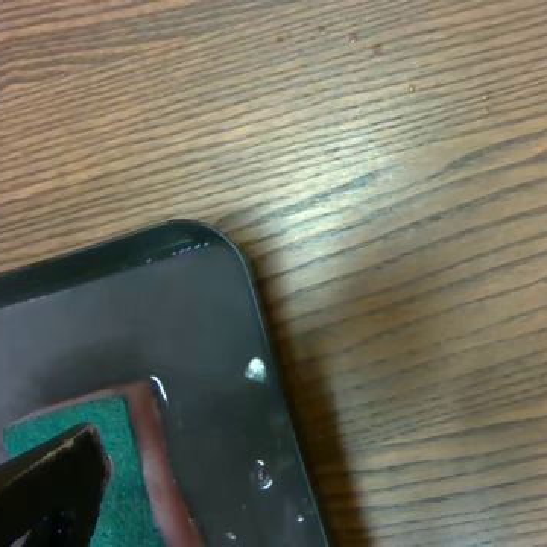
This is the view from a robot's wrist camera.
- In the photo, compared with the green sponge at (125, 521), is the black tray at (132, 310) down or up?
- Up.
- Looking across the image horizontally, which side of the green sponge at (125, 521) are the gripper fingers on?
- Right.
- In this photo, is the black tray at (132, 310) on the left or the right side of the gripper?
- Left.
